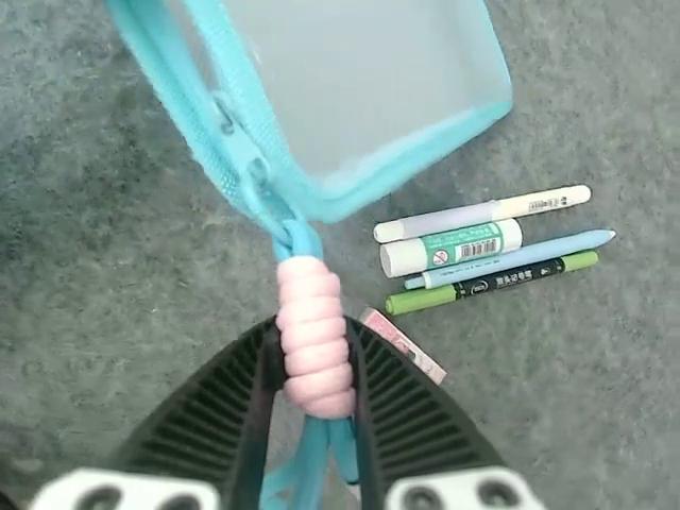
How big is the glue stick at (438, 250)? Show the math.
Physical span ≈ 8.5 cm
Endpoints: (381, 262), (520, 234)
Span in pixels = √((520 - 381)² + (262 - 234)²) = 142 px
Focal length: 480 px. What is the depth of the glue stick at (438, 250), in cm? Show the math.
Depth = focal length × physical span / span in pixels = 480 × 8.5 / 142 = 28.7 cm
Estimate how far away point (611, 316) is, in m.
0.32
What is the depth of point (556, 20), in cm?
30.2
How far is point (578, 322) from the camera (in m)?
0.31
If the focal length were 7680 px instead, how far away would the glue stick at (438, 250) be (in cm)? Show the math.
Depth = focal length × physical span / span in pixels = 7680 × 8.5 / 142 = 459.7 cm
